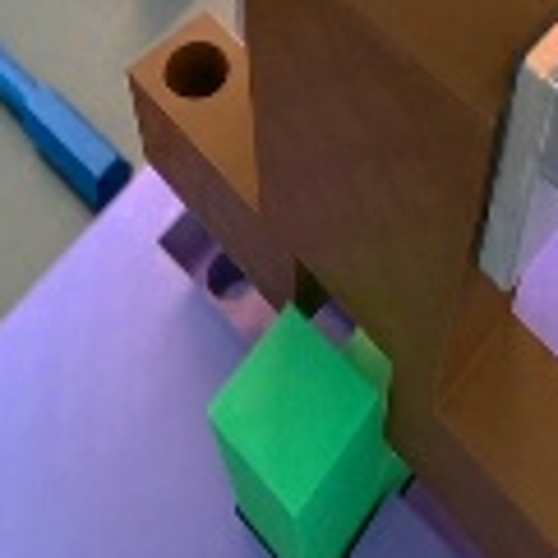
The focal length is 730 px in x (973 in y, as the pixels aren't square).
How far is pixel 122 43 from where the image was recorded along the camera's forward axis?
38.7 centimetres

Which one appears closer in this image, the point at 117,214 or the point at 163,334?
the point at 163,334

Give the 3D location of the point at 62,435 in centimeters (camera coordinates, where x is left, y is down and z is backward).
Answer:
(6.9, 3.8, -23.8)

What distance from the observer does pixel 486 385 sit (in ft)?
0.56

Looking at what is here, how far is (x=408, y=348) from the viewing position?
0.16m

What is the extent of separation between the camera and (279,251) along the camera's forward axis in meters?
0.20

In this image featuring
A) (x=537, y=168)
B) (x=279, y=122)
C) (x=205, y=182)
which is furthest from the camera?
(x=205, y=182)

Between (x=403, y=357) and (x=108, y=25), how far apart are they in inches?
11.06

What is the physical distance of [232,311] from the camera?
0.27 metres

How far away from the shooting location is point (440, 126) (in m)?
0.12

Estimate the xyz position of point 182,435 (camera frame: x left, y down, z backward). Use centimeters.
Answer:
(3.0, 3.7, -23.4)

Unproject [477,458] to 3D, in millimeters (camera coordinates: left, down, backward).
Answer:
(-46, 31, -163)

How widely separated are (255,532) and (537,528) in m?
0.09

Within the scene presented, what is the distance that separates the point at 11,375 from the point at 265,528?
10.1 cm

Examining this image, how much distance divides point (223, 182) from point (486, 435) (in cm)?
9.0

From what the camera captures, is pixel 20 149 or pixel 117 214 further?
pixel 20 149

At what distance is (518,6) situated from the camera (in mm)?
122

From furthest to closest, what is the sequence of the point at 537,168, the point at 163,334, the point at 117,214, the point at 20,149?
the point at 20,149 → the point at 117,214 → the point at 163,334 → the point at 537,168

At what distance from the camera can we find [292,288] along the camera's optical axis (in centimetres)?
20.3

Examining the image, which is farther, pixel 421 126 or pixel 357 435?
pixel 357 435

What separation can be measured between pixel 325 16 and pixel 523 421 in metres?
0.09

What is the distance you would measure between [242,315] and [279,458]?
105 millimetres

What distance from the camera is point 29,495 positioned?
23.1cm
